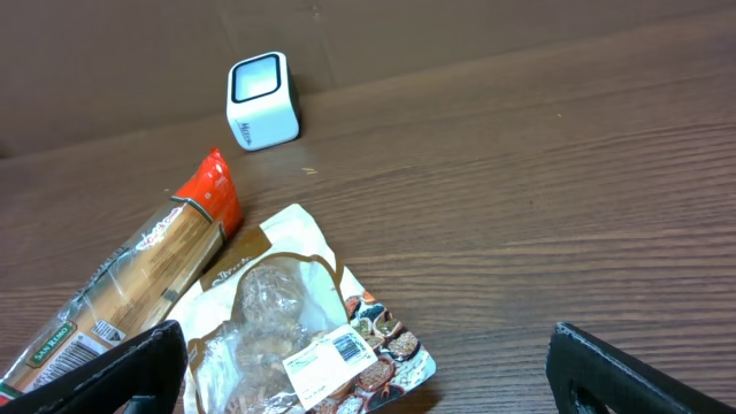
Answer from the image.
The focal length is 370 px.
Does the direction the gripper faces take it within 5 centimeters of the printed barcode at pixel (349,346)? No
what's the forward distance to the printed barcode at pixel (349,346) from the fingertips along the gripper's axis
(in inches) 3.8 inches
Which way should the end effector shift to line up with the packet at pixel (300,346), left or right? Left
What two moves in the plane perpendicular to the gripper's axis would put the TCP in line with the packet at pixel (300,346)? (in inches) Left 1.6 inches and down 4.3 inches
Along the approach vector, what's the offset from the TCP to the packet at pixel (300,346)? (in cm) 10.7 centimeters
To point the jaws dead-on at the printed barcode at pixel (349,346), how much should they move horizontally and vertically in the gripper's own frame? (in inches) Left 0.4 inches and down 3.9 inches
